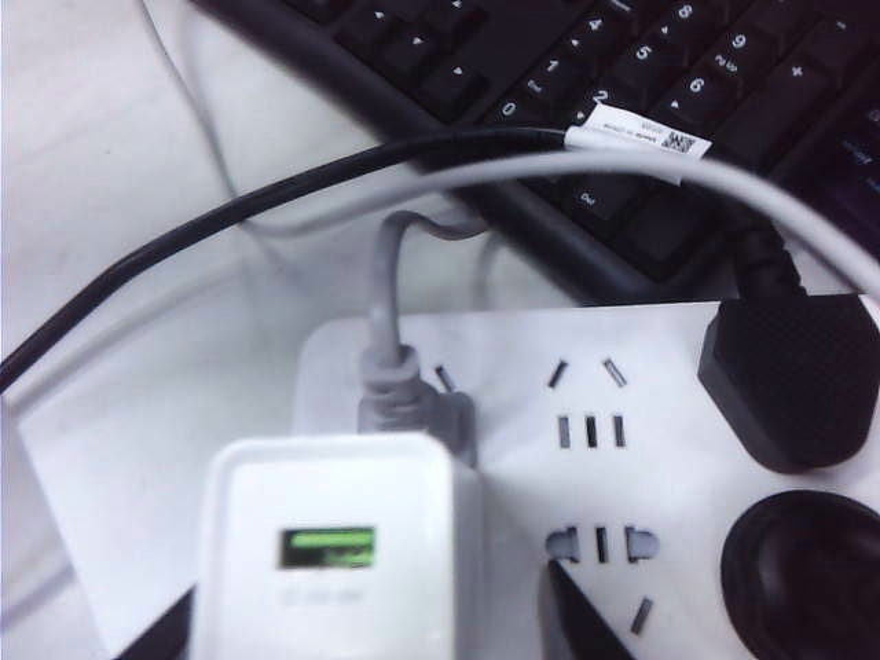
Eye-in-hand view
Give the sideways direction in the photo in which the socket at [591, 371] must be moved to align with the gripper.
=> left
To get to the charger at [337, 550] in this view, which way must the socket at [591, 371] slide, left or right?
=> left
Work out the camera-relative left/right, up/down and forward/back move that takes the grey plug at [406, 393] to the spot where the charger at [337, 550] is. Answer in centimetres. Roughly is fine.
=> left 1 cm, then down 2 cm, then back 4 cm
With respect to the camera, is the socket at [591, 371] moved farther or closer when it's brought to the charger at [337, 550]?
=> closer
